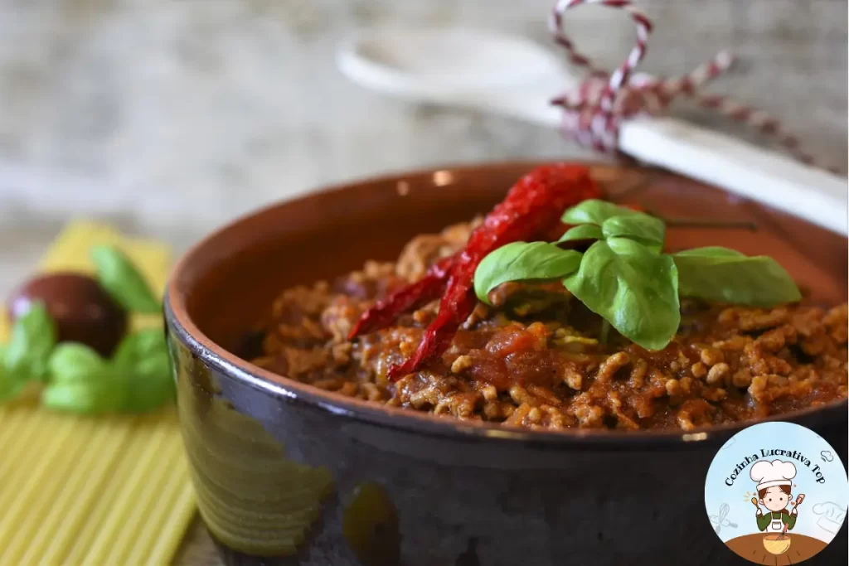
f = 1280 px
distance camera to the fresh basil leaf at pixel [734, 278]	22.6 cm
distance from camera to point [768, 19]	32.2 cm
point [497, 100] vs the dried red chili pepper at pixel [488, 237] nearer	the dried red chili pepper at pixel [488, 237]
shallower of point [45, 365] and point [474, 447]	point [474, 447]
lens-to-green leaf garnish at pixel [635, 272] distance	21.6 cm
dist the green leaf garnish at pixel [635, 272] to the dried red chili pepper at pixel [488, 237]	3.6 cm
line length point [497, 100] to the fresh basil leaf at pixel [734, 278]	10.6 cm
